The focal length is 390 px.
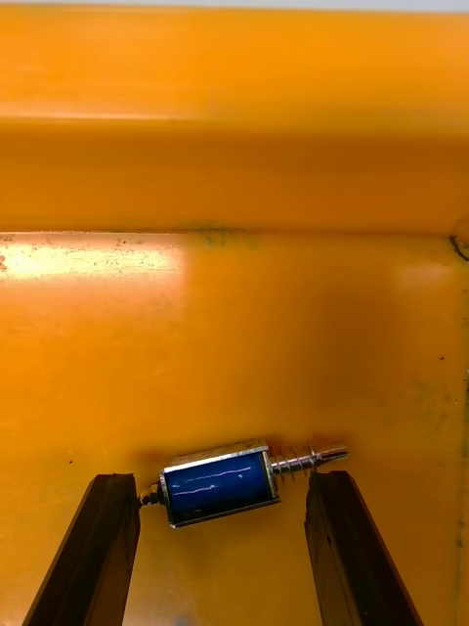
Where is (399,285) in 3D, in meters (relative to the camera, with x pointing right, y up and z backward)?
(0.053, 0.006, -0.116)

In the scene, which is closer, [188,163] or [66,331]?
[188,163]

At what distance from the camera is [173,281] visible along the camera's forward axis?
11.5 centimetres

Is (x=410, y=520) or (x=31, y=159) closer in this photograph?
(x=31, y=159)

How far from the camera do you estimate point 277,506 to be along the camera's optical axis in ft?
0.387

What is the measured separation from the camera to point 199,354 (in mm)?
116

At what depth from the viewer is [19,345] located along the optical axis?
0.115 meters

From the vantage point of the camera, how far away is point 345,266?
0.115 metres

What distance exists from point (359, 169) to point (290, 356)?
6.6 cm

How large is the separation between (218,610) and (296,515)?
0.039 metres

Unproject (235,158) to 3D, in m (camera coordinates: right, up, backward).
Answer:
(0.002, 0.022, -0.059)

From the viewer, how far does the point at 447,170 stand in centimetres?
6.2

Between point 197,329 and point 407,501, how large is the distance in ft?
0.277

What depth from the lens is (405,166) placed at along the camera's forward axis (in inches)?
2.40

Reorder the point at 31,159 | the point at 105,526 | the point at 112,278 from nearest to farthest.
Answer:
the point at 31,159 → the point at 105,526 → the point at 112,278

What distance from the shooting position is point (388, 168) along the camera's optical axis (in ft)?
0.204

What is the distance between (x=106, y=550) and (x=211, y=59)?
0.090 meters
